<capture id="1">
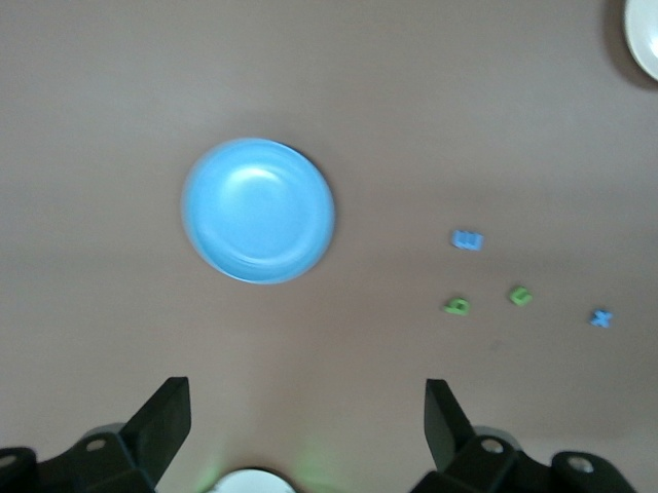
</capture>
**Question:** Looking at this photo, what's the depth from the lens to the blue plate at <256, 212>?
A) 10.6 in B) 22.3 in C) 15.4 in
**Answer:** B

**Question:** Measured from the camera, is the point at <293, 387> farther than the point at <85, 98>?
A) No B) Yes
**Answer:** B

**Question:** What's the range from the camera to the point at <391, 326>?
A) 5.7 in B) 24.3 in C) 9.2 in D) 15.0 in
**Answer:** B

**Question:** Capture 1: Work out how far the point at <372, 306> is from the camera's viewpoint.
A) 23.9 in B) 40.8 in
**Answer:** A

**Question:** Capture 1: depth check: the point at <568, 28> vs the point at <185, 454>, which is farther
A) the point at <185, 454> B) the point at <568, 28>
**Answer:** A

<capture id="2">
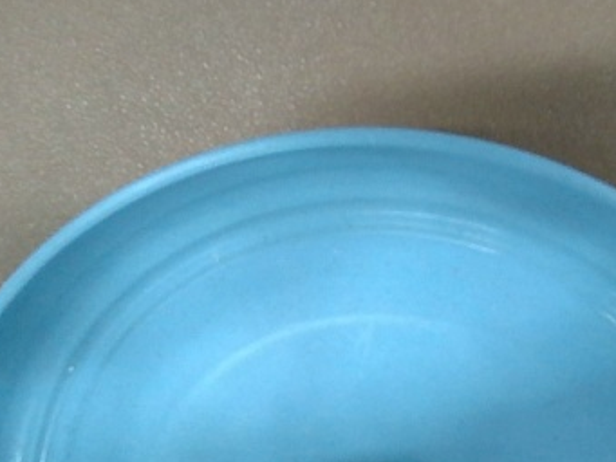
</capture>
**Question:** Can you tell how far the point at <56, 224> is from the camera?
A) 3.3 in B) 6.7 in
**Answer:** B

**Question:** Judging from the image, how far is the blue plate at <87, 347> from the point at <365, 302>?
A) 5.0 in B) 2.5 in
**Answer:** B

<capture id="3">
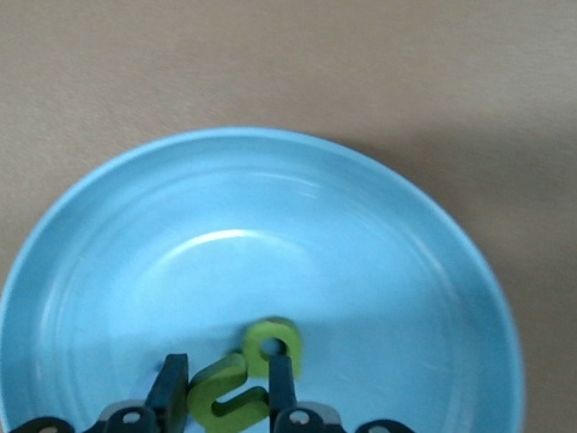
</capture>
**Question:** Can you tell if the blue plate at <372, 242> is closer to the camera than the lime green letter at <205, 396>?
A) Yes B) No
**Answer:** B

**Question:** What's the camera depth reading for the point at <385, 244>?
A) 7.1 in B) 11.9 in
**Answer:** A

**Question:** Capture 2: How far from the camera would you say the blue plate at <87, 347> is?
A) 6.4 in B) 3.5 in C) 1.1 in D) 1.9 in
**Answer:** A

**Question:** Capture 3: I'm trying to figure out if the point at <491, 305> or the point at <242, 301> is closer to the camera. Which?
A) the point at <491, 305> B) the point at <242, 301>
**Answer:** A

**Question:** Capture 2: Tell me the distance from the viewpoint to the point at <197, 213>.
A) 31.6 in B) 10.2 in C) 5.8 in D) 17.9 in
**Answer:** C

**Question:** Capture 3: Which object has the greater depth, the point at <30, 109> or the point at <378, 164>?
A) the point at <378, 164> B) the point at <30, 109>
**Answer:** B

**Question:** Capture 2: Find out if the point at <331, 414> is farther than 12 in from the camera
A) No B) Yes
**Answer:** A

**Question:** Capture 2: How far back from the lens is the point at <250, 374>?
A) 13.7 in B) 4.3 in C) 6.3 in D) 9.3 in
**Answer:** C

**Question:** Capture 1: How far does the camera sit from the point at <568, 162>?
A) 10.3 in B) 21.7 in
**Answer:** B

